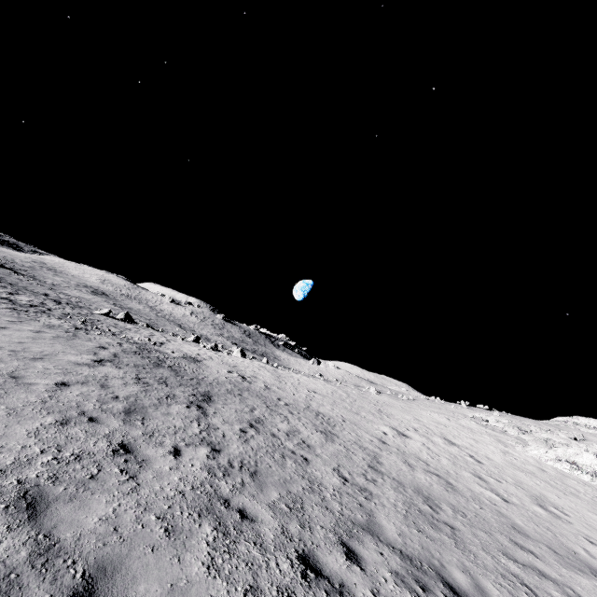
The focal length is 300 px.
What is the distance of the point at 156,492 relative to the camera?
16.8 ft

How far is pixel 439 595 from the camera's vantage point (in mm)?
5031

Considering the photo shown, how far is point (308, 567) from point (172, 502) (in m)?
2.42

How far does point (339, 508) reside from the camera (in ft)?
22.3

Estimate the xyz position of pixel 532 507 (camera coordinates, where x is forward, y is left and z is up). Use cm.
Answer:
(1075, -842, -754)

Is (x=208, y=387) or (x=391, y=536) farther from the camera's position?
(x=208, y=387)

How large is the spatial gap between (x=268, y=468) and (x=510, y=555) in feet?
20.4

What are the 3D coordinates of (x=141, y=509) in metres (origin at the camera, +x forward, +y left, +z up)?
(4.57, 2.41, -3.23)

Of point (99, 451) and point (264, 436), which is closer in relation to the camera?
point (99, 451)

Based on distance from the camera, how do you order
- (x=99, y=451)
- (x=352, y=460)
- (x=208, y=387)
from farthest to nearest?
(x=208, y=387)
(x=352, y=460)
(x=99, y=451)

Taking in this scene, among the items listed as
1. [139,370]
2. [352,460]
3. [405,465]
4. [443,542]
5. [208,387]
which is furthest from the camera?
[208,387]

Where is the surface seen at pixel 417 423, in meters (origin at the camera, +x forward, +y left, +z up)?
(19.34, -7.71, -8.13)

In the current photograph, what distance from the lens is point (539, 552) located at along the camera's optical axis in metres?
7.79

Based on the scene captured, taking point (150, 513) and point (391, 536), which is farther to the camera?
point (391, 536)

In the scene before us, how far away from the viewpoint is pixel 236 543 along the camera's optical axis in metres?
4.60

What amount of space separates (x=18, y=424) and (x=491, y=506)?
13.2m

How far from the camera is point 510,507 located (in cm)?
1028

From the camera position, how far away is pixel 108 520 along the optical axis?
4145 millimetres

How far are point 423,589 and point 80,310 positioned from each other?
130ft

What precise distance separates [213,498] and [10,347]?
920 cm

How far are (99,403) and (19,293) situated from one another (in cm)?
3001

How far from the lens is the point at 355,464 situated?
10.1 metres

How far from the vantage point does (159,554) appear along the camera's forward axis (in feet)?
12.8
